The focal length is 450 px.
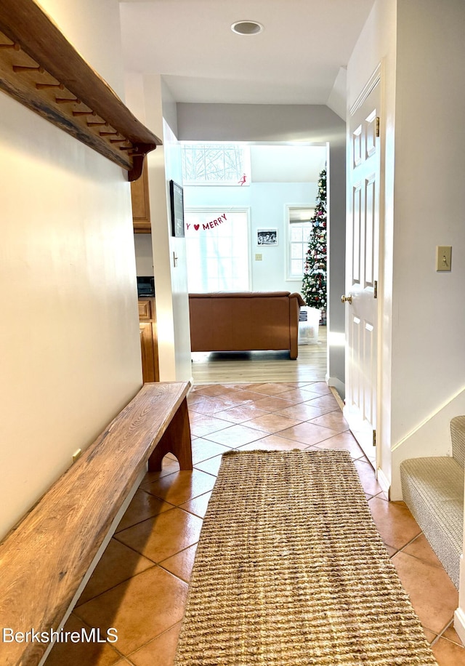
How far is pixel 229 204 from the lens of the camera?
870 cm

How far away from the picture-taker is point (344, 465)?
102 inches

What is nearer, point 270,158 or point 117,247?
point 117,247

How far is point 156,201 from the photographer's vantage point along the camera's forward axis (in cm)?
355

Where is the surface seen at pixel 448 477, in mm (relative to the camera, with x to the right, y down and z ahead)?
(982, 655, 2062)

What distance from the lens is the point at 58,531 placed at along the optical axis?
3.86 feet

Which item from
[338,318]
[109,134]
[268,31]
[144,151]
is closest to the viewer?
[109,134]

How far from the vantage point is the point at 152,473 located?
2.66 meters

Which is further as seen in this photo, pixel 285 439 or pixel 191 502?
pixel 285 439

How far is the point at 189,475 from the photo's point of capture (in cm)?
259

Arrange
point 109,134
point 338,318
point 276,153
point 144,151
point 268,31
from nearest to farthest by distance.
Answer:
point 109,134, point 144,151, point 268,31, point 338,318, point 276,153

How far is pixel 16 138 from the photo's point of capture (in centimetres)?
125

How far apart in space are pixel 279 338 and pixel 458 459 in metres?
3.38

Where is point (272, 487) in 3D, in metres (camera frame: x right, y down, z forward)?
(0.21, 0.80, 2.36)

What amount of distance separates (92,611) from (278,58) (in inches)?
133

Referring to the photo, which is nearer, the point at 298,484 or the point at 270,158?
the point at 298,484

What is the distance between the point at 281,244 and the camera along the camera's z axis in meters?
8.84

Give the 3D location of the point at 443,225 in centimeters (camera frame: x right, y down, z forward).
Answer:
(98, -50, 212)

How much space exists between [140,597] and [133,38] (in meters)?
3.04

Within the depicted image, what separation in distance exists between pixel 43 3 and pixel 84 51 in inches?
12.8

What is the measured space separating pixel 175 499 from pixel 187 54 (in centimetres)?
283

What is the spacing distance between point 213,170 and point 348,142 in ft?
19.4

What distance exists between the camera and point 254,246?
8.83 meters
